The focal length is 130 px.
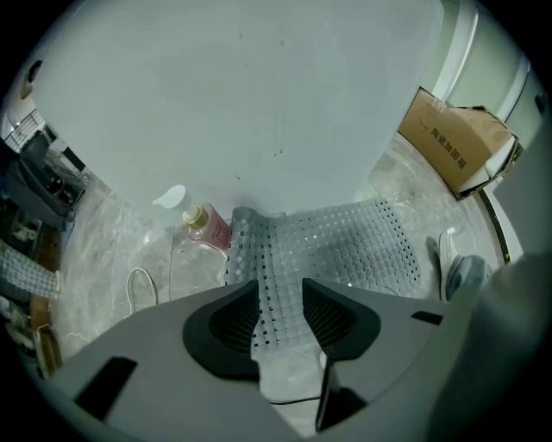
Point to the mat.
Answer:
(344, 246)

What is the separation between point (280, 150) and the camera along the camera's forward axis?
0.736ft

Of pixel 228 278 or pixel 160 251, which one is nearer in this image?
pixel 228 278

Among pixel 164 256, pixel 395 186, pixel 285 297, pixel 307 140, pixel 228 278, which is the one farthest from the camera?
pixel 395 186

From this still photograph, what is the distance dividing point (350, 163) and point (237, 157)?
0.257m

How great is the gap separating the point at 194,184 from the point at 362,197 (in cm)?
55.3

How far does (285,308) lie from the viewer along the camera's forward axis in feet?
0.957

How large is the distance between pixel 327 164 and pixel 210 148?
0.241m

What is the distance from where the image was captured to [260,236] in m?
0.349

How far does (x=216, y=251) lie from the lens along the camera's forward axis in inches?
14.31

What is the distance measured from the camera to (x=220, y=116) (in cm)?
15.2

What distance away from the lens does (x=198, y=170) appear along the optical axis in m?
0.227

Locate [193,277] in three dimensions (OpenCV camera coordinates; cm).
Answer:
(-24.8, 17.9, 32.7)

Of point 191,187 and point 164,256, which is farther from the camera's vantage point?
point 164,256

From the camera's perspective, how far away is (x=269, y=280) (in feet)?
1.057

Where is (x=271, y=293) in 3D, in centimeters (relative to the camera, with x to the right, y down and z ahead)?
(-1.5, 19.8, 30.7)

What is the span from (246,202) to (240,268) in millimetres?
172

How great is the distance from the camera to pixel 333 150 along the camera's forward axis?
0.238 metres
